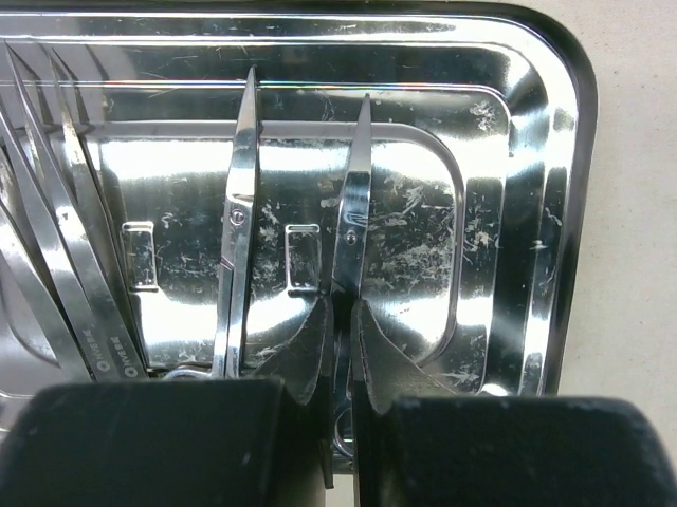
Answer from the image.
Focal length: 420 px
Query: From this vantage point, how far off is the spot at pixel (31, 364)?
A: 32.2 cm
B: 16.2 cm
C: 8.1 cm
Result: B
Query: From this vantage point, how far off is the spot at pixel (74, 76)?
A: 6.6 cm
B: 13.7 cm
C: 3.2 cm
D: 1.6 cm
Result: B
Query: From this vantage point, how far off is the spot at pixel (48, 31)?
A: 13.3 cm
B: 21.1 cm
Result: A
Query: From this vantage point, how far off is the spot at pixel (435, 165)?
A: 22.2 cm
B: 34.3 cm
C: 14.3 cm
Result: C
